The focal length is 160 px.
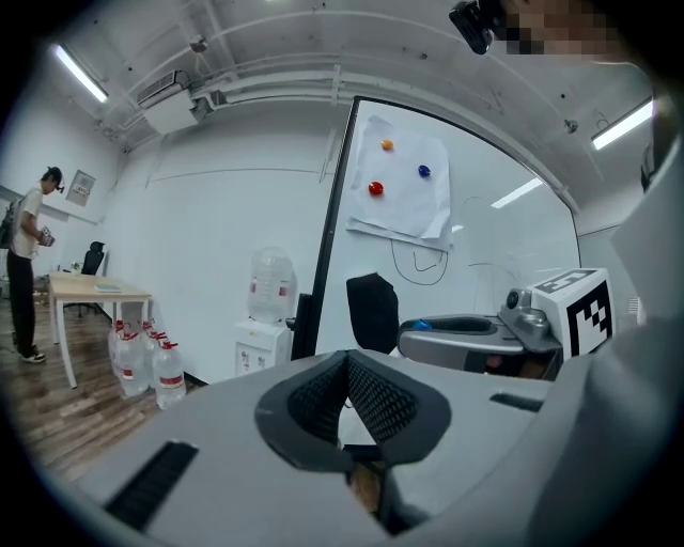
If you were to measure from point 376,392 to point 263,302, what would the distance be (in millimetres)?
1052

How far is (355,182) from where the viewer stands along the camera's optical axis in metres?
0.294

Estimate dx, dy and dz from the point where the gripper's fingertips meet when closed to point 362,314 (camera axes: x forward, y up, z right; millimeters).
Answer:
(121, -9, 21)

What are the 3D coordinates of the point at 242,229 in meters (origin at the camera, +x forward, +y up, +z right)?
(1.189, 0.358, -0.840)

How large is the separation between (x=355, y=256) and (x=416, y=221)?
14.1 cm

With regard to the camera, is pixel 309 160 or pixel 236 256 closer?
pixel 236 256

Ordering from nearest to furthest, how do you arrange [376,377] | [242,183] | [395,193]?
[376,377] < [395,193] < [242,183]

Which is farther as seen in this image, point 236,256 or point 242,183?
point 242,183

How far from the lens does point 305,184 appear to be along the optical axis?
1.269 m

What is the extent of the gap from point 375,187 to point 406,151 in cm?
15.0

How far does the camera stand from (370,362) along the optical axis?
8.9 cm

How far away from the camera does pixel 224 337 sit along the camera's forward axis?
1049 mm

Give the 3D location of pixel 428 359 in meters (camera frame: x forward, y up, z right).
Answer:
(0.117, -0.073, 0.071)

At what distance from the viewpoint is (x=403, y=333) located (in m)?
0.136

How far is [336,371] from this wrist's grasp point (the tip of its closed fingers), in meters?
0.025

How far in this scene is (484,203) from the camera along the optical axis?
310 millimetres

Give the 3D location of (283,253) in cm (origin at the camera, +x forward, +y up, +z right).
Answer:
(105.9, 12.7, -40.6)

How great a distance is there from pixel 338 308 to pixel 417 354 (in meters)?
0.166

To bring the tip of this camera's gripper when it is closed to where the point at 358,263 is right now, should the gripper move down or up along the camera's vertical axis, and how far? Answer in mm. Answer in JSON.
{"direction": "up", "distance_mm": 69}

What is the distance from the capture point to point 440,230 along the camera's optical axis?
27.1cm

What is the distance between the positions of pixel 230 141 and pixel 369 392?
2416 millimetres

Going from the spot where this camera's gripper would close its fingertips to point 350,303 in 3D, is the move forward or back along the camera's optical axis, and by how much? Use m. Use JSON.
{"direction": "forward", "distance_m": 0.131}

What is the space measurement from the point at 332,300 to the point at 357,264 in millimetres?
76

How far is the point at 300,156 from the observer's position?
1.315 meters

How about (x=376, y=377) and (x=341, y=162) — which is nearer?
(x=376, y=377)

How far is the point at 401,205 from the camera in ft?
0.967

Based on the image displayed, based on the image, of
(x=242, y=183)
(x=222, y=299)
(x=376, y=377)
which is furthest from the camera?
(x=242, y=183)
